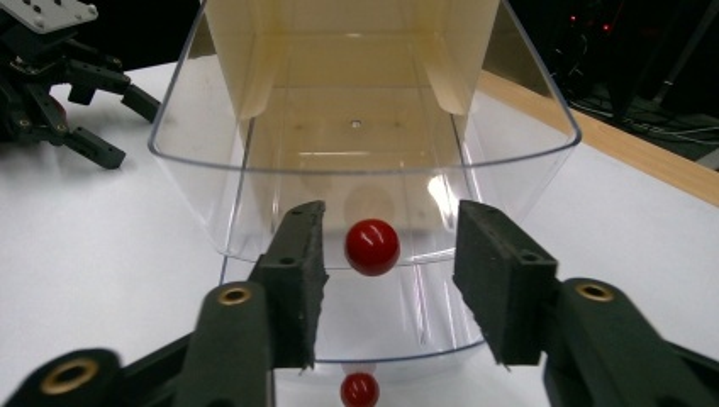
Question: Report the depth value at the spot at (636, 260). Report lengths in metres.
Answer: 0.255 metres

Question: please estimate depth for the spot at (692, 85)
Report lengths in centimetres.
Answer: 158.0 centimetres

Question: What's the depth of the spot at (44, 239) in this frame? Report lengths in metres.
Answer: 0.263 metres

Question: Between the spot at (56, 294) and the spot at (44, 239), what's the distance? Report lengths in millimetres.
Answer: 58 millimetres

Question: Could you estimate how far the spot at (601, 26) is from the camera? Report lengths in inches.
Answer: 61.7 inches

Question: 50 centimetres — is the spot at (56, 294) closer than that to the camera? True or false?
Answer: true

